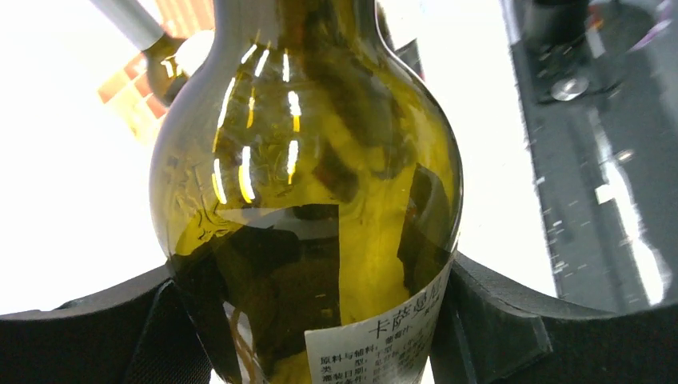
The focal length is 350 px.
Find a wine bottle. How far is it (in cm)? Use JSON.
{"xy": [307, 164], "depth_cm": 6.4}
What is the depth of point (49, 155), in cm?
60.1
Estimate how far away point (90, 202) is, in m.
0.615
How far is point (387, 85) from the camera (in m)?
0.068
